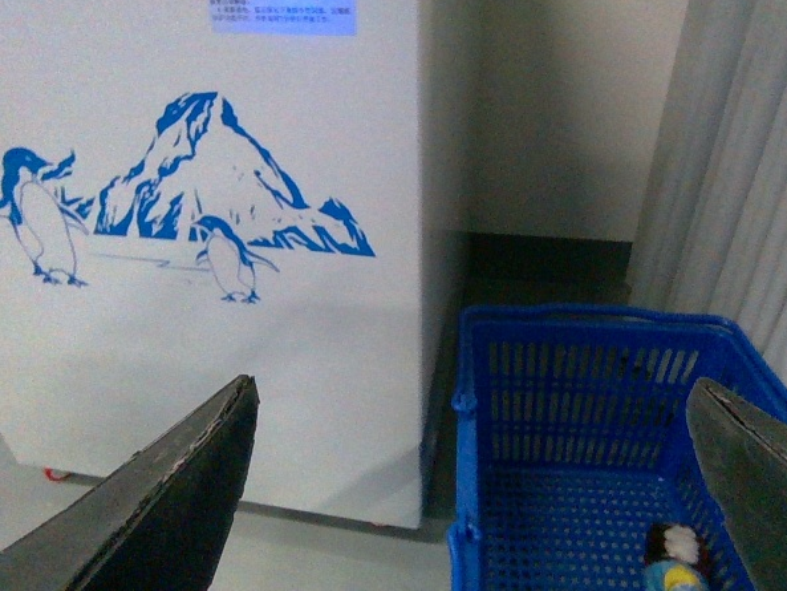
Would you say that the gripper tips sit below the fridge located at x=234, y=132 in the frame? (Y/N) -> Y
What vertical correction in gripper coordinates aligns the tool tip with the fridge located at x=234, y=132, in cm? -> down: 3.3
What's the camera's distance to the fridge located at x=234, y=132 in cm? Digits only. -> 39.7
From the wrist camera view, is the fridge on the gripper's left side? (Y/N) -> Y
